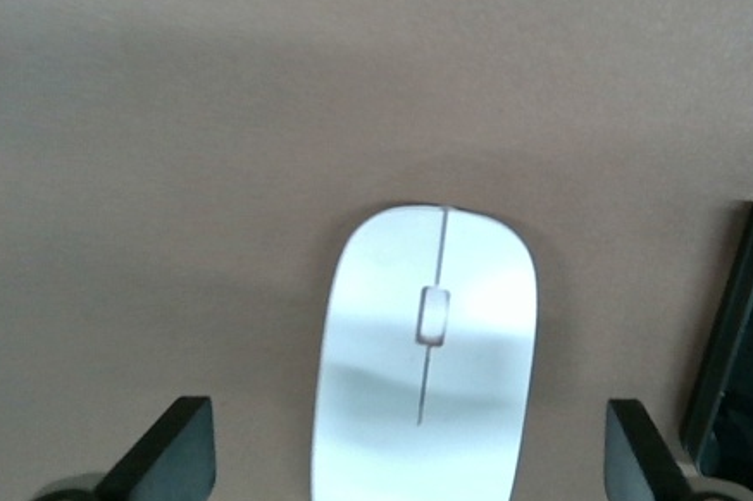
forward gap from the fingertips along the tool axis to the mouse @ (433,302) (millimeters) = 13
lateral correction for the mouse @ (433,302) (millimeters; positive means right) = 6
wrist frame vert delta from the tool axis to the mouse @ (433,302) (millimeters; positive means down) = -31
